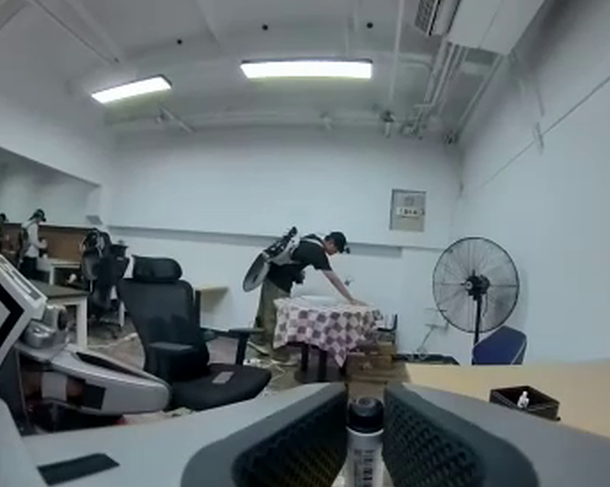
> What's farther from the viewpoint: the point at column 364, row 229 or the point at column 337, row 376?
The point at column 364, row 229
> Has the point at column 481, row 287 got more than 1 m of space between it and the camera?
Yep
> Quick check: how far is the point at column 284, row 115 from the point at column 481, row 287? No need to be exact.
~3.1 m
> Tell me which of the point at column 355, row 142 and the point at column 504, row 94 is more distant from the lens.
The point at column 355, row 142
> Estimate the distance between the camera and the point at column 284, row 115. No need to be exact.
~3.4 m
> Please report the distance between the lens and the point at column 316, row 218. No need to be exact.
~3.5 m
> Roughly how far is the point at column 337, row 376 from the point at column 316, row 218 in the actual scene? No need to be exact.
~1.9 m
